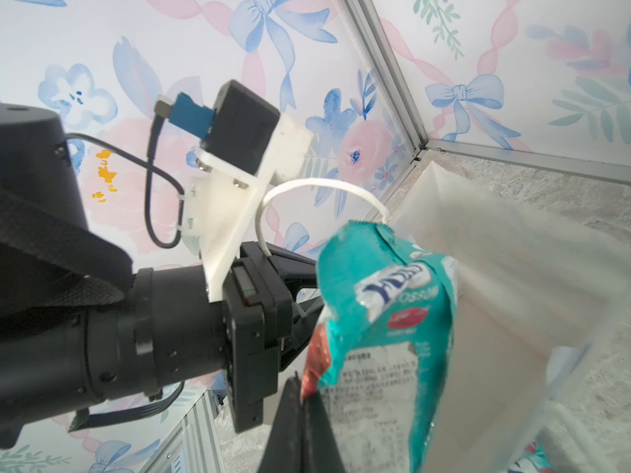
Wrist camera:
<question>I want to know how far the surface at (532,55) is from the camera. In cm, please. Use a full sentence.</question>
<answer>The z-distance from the camera to the surface at (532,55) is 37.3 cm.</answer>
<question>the depth at the surface at (187,360) in cm? Use a full sentence.</question>
<answer>The image puts the surface at (187,360) at a depth of 12.9 cm.</answer>
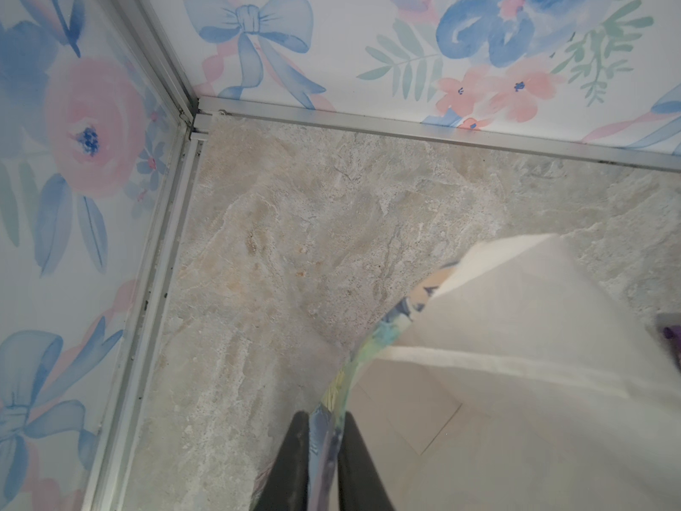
<question>I want to know how far the surface at (149,270) is from the camera. In cm, please. Use a full sentence.</question>
<answer>The z-distance from the camera to the surface at (149,270) is 38.0 cm.</answer>
<question>the depth at the surface at (530,93) in cm? Use a full sentence.</question>
<answer>The image puts the surface at (530,93) at a depth of 38.1 cm.</answer>
